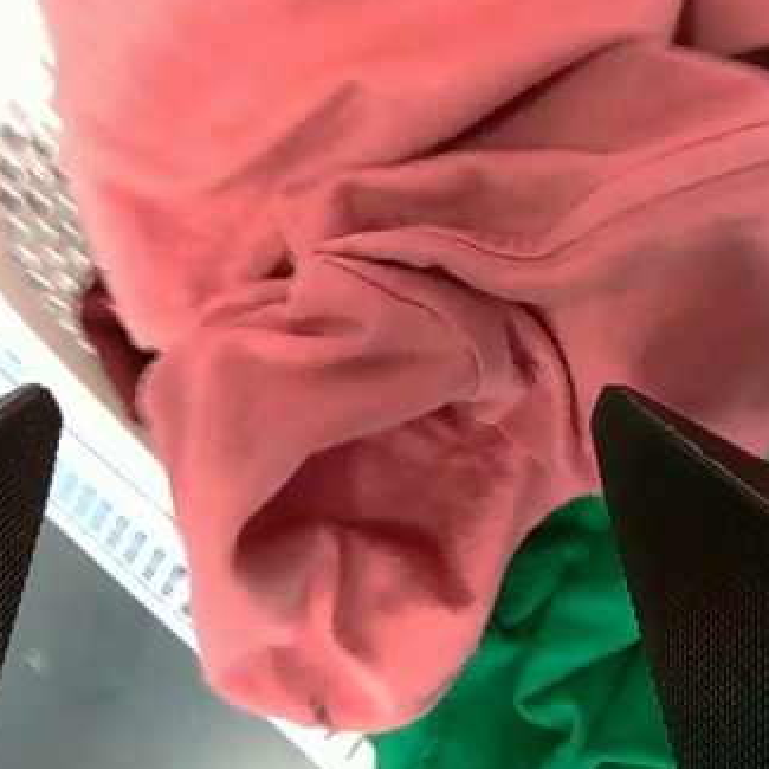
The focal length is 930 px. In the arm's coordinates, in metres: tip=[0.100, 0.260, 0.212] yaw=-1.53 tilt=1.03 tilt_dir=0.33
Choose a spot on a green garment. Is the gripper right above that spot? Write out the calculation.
Green garment: at (543, 755)
Where the gripper would land: (339, 398)
Gap right in the picture ≈ 0.007 m
Gap up in the picture ≈ -0.095 m
Picture right, in the arm's axes = (cos(yaw), sin(yaw)) = (cos(-1.53), sin(-1.53)) = (0.041, -0.999)
Picture up, in the arm's axes = (-sin(yaw), cos(yaw)) = (0.999, 0.041)
Move = gap right * picture right + gap up * picture up = 0.007 * (0.041, -0.999) + (-0.095) * (0.999, 0.041) = (-0.095, -0.011) m
Target = tip + move = (0.100, 0.260) + (-0.095, -0.011) = (0.005, 0.249) m
Distance to move = sqrt((-0.095)^2 + (-0.011)^2) = 0.096 m
Lined up (within 0.02 m)? 0.096 >= 0.02, so no
